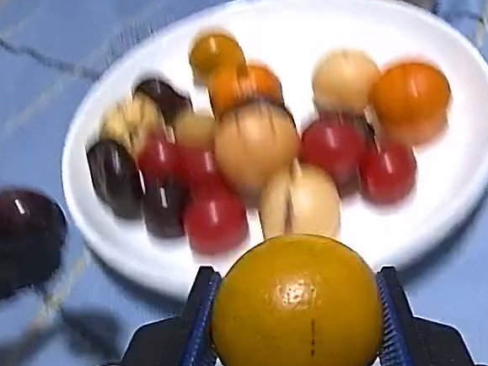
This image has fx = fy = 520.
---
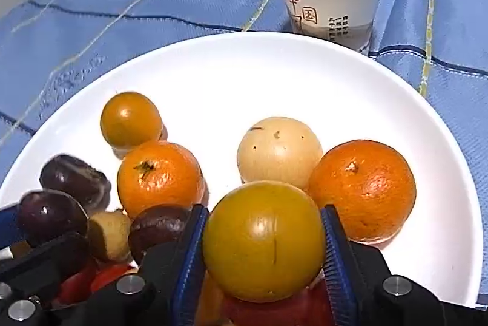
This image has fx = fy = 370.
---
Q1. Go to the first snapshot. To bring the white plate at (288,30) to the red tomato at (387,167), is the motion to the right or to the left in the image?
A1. Right

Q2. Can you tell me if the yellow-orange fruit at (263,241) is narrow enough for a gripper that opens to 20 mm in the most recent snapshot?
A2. No

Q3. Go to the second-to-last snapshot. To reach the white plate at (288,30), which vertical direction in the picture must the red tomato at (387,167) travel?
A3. Up

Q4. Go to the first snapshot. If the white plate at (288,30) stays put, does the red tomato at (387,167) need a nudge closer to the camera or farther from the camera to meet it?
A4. Farther

